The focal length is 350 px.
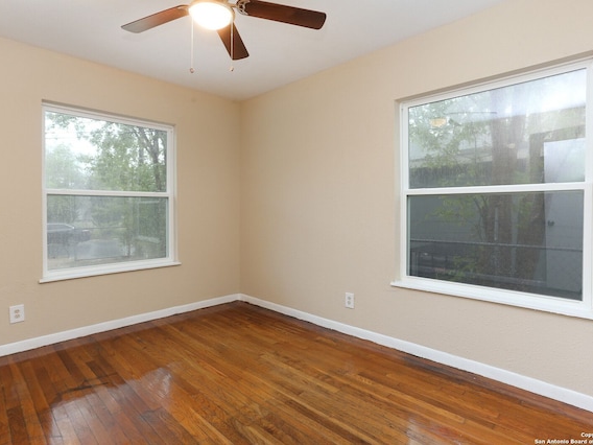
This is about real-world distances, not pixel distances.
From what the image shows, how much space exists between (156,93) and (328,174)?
199 cm

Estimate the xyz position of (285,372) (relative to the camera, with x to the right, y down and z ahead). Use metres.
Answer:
(-0.08, 1.09, 2.50)

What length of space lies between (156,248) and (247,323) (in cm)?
131

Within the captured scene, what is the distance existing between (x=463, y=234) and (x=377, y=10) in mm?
1725

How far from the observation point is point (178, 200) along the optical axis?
380 centimetres

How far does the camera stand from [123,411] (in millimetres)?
2002

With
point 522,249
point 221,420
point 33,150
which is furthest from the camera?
point 33,150

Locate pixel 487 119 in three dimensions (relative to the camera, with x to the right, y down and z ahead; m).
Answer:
(1.38, -0.75, 2.52)

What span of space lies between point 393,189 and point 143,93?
2.65m

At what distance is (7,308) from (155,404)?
5.54ft

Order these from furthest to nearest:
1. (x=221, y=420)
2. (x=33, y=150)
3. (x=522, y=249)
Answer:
(x=33, y=150), (x=522, y=249), (x=221, y=420)

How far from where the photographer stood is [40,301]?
293 cm

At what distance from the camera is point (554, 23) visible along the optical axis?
212cm

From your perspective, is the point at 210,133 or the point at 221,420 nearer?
the point at 221,420

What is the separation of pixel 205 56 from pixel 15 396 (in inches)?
114

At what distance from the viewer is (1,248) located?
273 cm

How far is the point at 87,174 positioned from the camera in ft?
10.7

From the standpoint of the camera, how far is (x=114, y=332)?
128 inches

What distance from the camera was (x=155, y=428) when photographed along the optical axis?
1.85m

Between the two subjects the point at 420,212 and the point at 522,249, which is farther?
the point at 420,212

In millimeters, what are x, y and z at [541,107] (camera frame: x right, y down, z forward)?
(1611, -760, 2297)

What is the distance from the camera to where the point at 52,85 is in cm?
294

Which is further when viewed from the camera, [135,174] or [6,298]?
[135,174]
